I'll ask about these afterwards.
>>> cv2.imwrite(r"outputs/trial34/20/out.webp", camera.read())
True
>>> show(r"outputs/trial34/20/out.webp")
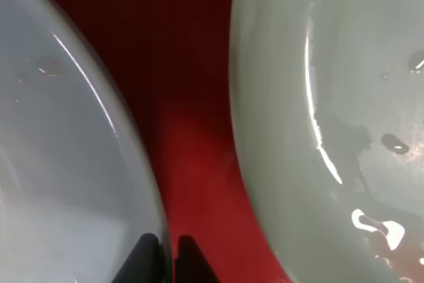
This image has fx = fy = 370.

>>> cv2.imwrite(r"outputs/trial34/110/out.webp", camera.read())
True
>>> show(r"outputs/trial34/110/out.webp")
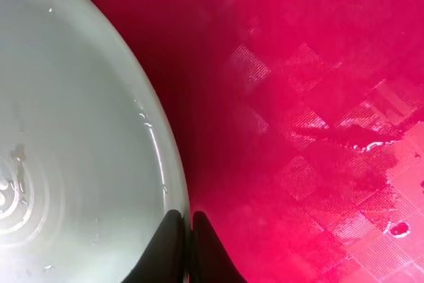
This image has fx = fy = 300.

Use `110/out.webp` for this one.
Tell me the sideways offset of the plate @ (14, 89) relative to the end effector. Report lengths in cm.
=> 6.6 centimeters left
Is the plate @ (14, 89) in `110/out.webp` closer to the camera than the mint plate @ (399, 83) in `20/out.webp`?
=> no
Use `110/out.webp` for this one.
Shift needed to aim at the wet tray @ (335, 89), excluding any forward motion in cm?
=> 4.6 centimeters right; 4.1 centimeters up
